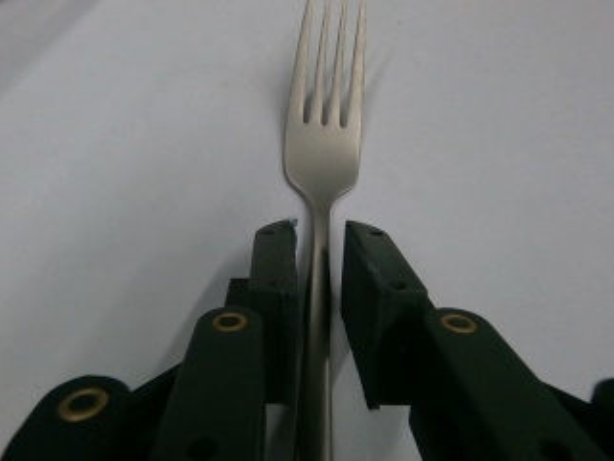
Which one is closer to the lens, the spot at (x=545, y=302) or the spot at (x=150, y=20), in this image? The nearer one is the spot at (x=545, y=302).
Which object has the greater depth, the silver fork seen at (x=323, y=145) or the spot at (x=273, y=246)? I'd go with the silver fork seen at (x=323, y=145).
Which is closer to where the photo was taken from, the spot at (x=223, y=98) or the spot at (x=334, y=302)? The nearer one is the spot at (x=334, y=302).
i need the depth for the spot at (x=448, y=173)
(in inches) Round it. Estimated at 5 inches.
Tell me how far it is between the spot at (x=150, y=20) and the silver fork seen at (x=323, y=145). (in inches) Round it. I get 3 inches.
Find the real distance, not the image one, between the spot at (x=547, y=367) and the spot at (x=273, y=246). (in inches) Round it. Approximately 3 inches.
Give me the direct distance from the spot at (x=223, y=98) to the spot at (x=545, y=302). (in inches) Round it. Roughly 4 inches.
